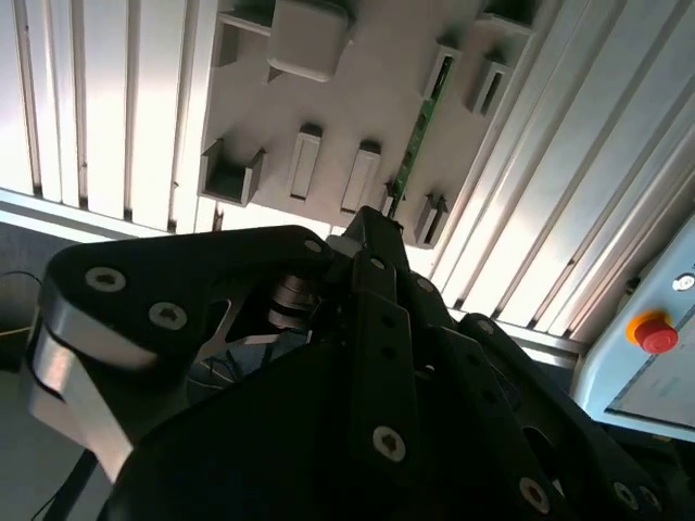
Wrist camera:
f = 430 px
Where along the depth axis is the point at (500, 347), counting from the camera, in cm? ~11.7 centimetres
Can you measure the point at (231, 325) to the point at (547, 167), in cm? ~31.6 centimetres
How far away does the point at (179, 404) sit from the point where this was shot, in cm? ~7.3 centimetres
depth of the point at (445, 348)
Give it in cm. ~9.8 centimetres
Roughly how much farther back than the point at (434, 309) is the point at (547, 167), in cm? ~22.3 centimetres
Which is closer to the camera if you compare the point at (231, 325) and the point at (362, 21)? the point at (231, 325)
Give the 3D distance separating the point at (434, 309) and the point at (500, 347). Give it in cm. ~2.0 centimetres
